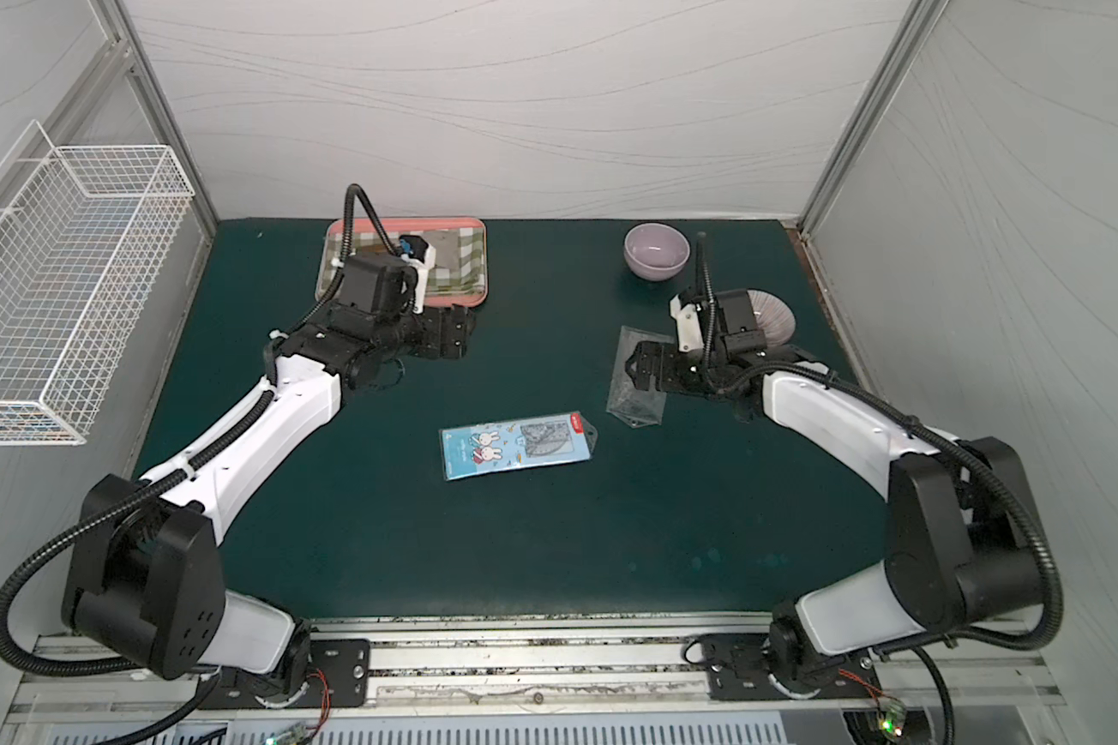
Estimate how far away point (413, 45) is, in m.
0.988
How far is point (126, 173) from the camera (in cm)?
79.6
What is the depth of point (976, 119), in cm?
85.8
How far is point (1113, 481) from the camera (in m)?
0.517
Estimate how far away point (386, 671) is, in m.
0.763
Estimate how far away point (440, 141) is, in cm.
112.7
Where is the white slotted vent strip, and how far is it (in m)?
(319, 737), 0.713 m
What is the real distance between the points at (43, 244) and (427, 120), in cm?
60.0
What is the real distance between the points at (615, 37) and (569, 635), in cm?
85.5
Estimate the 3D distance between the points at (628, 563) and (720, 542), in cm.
13.8
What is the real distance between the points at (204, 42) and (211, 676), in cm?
87.4
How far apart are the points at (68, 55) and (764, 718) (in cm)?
120.6
